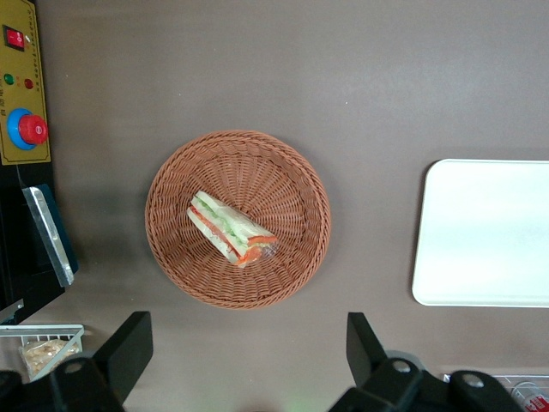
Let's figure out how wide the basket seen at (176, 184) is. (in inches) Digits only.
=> 11.5
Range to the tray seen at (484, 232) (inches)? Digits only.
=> 22.7
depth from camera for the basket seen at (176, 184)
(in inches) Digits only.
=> 21.3
